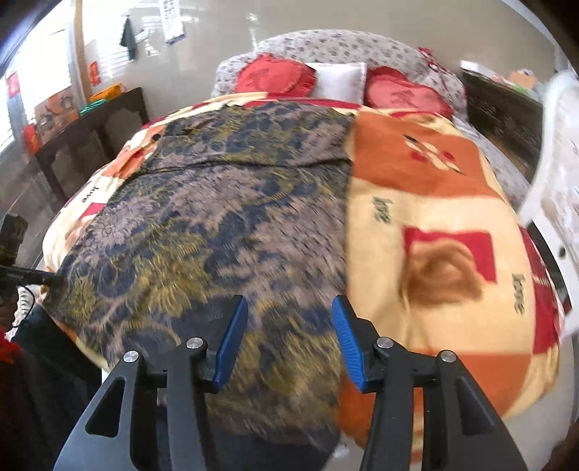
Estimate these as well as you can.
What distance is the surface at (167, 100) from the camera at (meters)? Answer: Roughly 1.338 m.
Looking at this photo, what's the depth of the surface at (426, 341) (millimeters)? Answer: I'd say 183 mm.
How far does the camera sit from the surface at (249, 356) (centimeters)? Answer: Estimated at 14.3 cm.
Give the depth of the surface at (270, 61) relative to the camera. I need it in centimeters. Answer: I'd estimate 75.4 cm.
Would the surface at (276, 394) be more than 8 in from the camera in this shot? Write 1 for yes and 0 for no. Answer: 0
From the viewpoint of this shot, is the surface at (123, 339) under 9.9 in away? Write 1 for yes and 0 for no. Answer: 1
